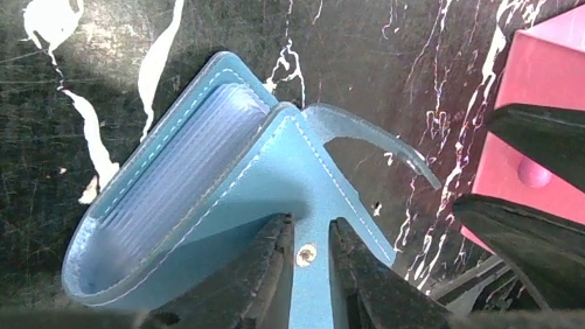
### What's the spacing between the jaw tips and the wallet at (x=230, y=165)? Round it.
0.04 m

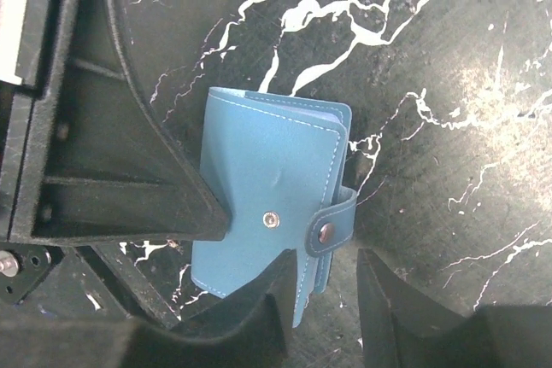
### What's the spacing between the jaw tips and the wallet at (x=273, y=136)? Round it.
0.06 m

